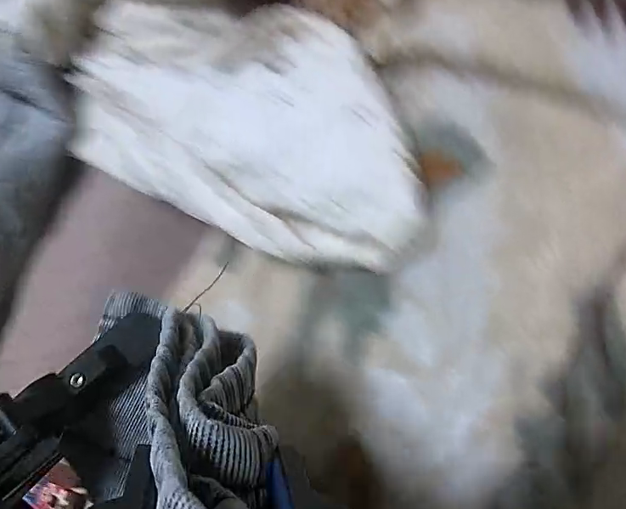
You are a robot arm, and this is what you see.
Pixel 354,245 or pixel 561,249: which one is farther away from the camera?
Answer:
pixel 354,245
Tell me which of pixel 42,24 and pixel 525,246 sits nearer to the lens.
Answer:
pixel 525,246
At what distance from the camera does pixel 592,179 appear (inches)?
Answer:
6 inches
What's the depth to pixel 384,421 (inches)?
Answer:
8 inches
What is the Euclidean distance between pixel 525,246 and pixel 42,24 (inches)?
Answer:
17 inches
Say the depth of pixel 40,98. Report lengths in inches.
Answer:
17 inches
